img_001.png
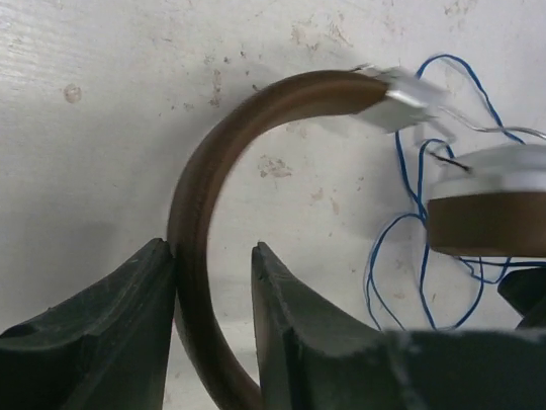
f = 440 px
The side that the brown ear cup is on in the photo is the right.
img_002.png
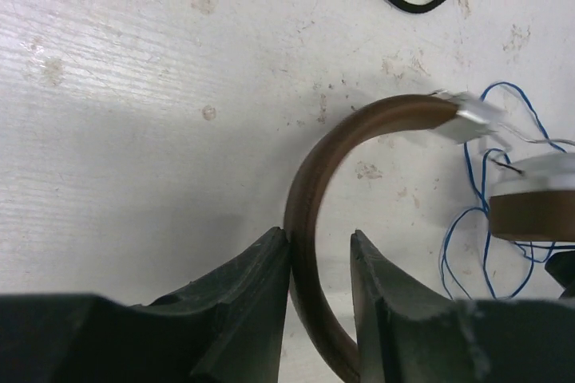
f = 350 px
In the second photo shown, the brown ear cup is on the right.
